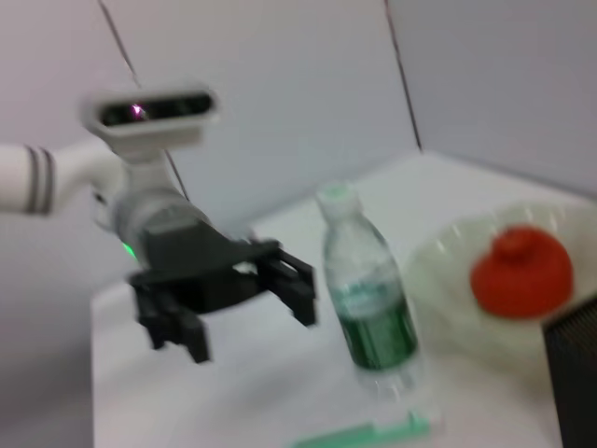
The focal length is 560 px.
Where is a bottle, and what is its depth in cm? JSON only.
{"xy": [359, 263], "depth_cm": 43.6}
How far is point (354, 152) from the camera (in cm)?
96.5
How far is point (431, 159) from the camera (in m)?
0.945
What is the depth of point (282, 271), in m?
0.390
